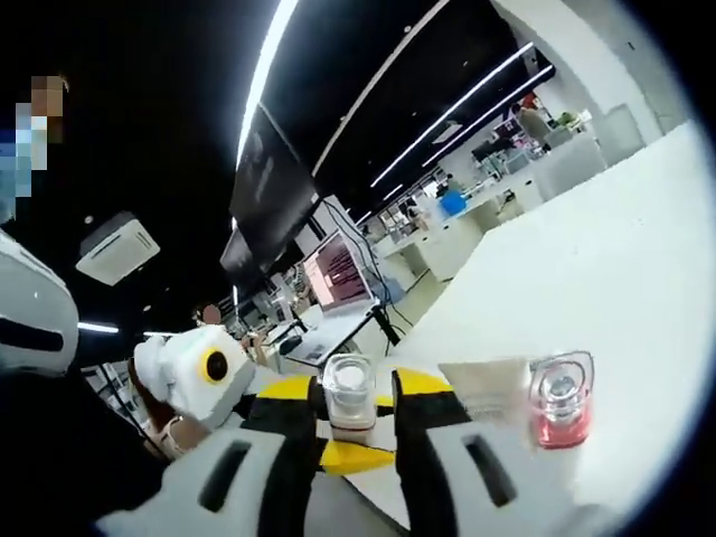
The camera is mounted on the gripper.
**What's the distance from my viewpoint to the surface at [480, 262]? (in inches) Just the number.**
30.6

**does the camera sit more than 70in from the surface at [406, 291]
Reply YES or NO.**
YES

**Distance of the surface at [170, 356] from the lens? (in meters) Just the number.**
0.117

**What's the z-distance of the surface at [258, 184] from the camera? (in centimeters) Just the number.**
64.3

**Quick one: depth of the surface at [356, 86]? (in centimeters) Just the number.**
221.0

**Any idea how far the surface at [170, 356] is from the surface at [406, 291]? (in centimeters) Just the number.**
382.2

